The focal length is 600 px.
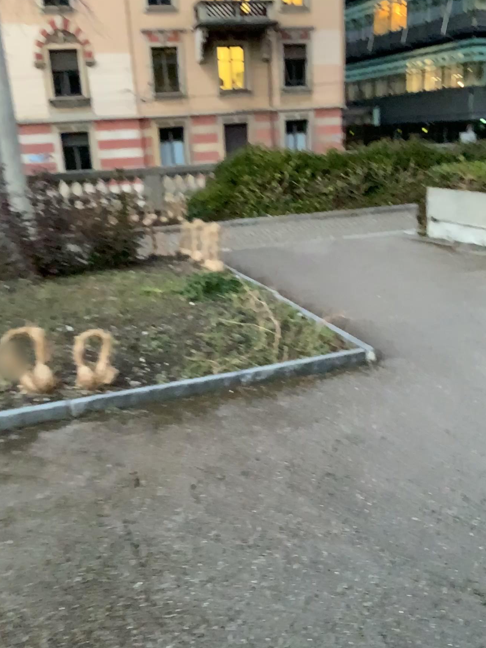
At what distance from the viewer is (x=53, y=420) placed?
10.6 feet

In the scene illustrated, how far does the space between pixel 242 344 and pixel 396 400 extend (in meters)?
1.22

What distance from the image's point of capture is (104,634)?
1.84 meters

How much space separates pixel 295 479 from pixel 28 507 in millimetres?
1132

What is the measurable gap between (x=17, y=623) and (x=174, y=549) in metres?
0.56

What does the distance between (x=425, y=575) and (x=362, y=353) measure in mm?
1802

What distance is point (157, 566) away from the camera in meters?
2.10

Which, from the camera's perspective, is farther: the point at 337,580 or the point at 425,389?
the point at 425,389

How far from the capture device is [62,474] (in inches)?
108

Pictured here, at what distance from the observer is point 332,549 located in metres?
2.13

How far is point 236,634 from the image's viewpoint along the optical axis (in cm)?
181

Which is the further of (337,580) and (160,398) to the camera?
(160,398)

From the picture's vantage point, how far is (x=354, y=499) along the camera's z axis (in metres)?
2.41

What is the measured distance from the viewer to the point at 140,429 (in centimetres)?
311

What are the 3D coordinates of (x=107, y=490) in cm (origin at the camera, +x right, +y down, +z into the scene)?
(-59, 72, 258)

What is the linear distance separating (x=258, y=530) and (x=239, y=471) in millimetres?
431

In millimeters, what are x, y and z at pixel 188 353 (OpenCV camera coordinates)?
(-361, 194, 3962)

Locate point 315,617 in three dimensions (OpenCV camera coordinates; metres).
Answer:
(0.22, 0.90, 1.85)

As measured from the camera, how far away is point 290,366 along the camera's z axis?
3.49 m

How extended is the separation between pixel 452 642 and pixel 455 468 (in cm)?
95
